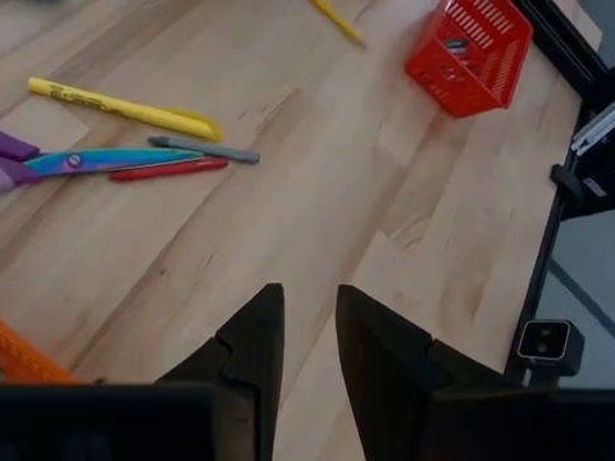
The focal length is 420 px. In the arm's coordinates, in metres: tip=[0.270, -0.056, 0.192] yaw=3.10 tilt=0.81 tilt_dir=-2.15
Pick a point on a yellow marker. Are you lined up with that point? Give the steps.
Yellow marker: at (123, 108)
Where the gripper would land if lowered straight down: (151, 348)
Offset right in the picture ≈ -0.038 m
Offset up in the picture ≈ 0.166 m
Picture right, in the arm's axes = (cos(yaw), sin(yaw)) = (cos(3.10), sin(3.10)) = (-0.999, 0.042)
Picture up, in the arm's axes = (-sin(yaw), cos(yaw)) = (-0.042, -0.999)
Move = offset right · picture right + offset up · picture up = -0.038 · (-0.999, 0.042) + 0.166 · (-0.042, -0.999) = (0.031, -0.167) m
Target = tip + move = (0.270, -0.056) + (0.031, -0.167) = (0.301, -0.223) m
Length of the move = √(0.031² + (-0.167)²) = 0.170 m
Lined up (within 0.02 m)? 0.170 ≥ 0.02, so no
